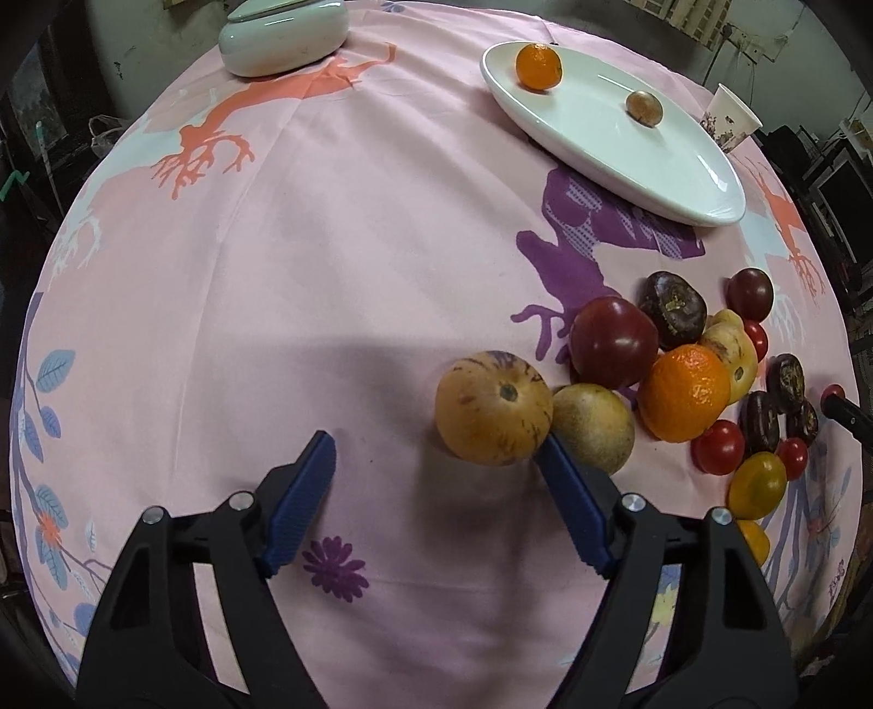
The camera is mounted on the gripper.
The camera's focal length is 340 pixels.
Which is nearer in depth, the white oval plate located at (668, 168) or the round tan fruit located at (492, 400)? the round tan fruit
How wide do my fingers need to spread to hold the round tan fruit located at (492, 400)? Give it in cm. 4.1 cm
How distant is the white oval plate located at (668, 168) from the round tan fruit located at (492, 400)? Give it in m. 0.272 m
